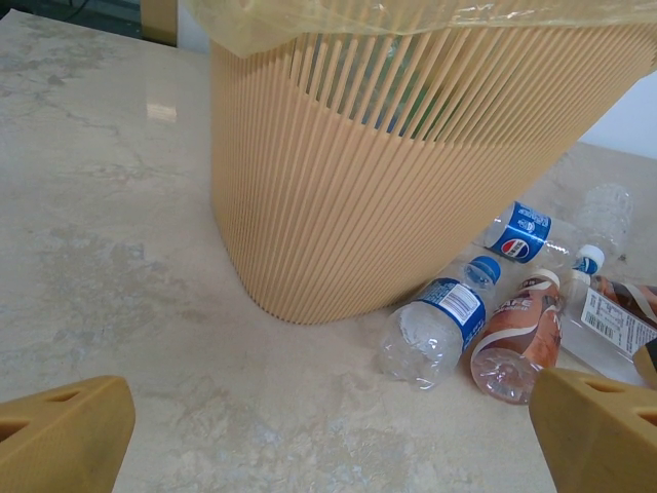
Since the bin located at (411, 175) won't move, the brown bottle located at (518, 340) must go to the left in the image to meet it.
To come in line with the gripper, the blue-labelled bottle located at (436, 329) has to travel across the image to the left.
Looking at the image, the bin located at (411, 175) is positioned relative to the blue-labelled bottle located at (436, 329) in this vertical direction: up.
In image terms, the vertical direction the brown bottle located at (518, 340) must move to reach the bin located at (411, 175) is up.
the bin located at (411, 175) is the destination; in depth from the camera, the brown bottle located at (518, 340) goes closer
